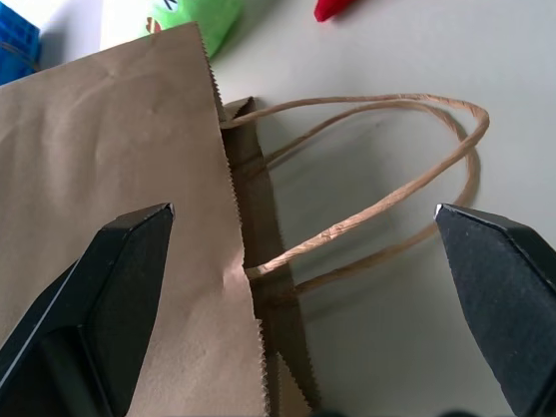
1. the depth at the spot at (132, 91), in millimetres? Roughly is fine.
176mm, roughly.
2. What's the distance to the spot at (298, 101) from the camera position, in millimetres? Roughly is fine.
Somewhere near 211mm.
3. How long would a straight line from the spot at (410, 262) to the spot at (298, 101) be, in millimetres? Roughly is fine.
My estimate is 107mm.
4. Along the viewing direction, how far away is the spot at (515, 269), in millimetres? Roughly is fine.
I'd say 73mm.
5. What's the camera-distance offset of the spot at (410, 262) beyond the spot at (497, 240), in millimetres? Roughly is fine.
By about 71mm.
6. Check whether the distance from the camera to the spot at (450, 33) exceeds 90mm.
Yes.
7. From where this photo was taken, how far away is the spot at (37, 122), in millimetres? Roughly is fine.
It's about 178mm away.
